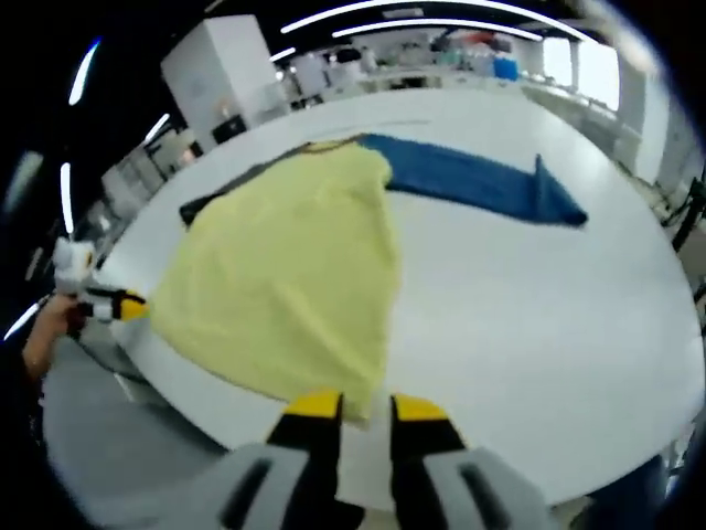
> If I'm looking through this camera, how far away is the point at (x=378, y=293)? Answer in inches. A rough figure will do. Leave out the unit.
6
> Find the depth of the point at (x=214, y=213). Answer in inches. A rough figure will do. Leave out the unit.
13
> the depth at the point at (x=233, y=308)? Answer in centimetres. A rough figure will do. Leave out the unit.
19
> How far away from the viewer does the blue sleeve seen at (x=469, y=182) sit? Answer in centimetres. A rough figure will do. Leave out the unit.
22
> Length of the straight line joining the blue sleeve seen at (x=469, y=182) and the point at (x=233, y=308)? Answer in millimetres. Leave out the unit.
275
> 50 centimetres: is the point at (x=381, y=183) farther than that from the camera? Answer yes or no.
No
